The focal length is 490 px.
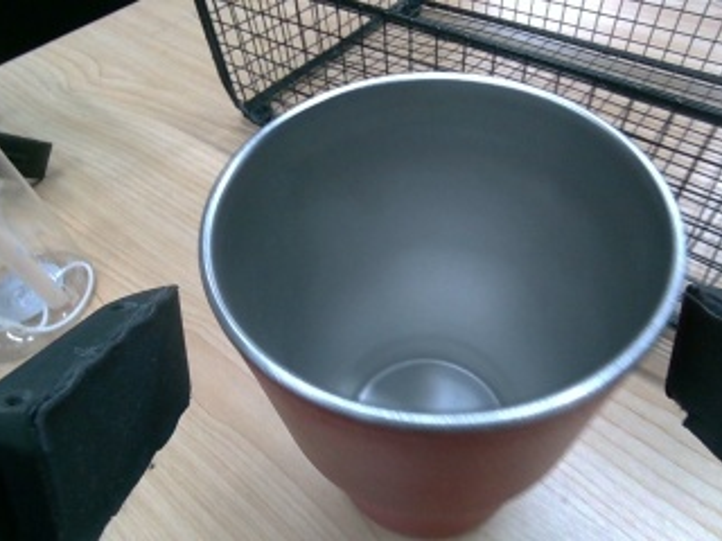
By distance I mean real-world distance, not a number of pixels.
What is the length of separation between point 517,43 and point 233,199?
33.9cm

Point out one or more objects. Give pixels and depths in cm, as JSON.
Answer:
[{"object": "red metal cup", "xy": [443, 296], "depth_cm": 15.4}]

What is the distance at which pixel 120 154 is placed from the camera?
0.330m

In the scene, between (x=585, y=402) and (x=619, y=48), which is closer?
(x=585, y=402)

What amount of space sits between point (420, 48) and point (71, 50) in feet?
0.981

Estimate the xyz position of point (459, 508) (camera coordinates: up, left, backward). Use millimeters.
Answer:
(-45, -19, -92)

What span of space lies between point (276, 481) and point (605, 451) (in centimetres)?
12.6

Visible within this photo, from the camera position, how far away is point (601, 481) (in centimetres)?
17.6

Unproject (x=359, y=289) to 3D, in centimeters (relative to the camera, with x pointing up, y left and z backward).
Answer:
(-0.6, 0.0, -14.9)

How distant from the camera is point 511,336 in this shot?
14.7 cm

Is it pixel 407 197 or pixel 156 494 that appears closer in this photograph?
pixel 407 197

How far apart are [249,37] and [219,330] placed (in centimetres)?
29.3

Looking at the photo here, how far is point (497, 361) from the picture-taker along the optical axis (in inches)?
6.13

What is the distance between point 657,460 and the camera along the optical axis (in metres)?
0.178

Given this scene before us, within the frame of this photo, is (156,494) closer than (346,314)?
No

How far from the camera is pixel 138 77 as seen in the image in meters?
0.389

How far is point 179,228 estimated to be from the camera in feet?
0.918

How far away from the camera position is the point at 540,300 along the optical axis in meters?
0.133
